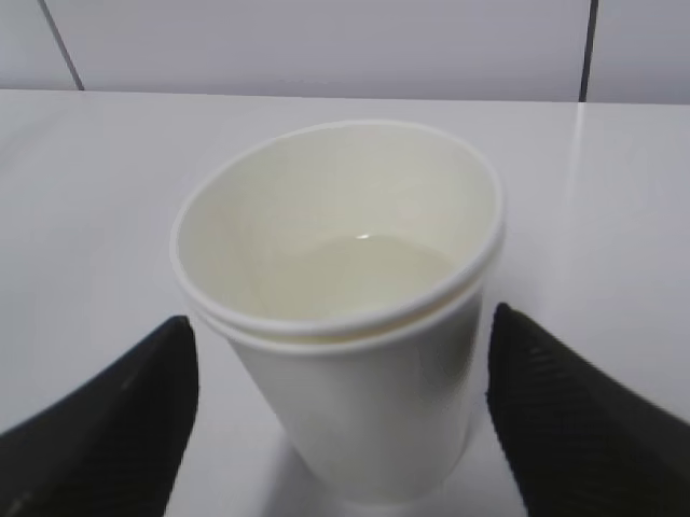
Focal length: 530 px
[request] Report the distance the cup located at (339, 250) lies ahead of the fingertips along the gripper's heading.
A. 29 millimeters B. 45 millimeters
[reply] B
